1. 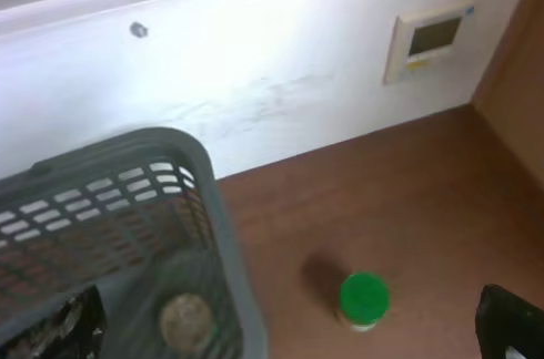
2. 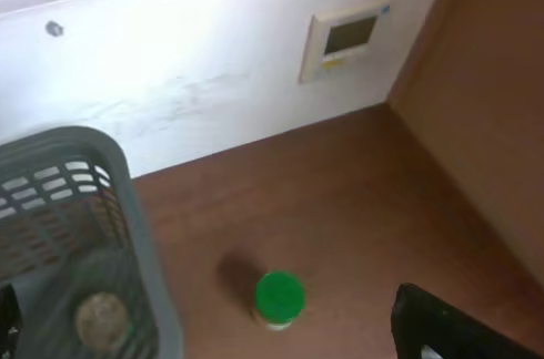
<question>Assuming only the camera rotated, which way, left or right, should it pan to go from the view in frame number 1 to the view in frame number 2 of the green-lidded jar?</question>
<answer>Right.</answer>
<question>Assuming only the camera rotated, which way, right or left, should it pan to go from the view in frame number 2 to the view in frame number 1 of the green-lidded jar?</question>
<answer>Left.</answer>
